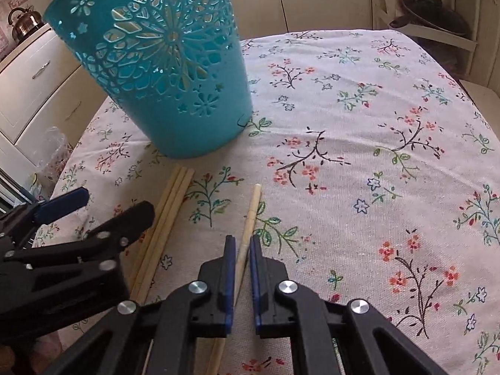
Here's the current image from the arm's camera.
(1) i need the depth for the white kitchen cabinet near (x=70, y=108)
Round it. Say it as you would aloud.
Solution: ninety-five centimetres
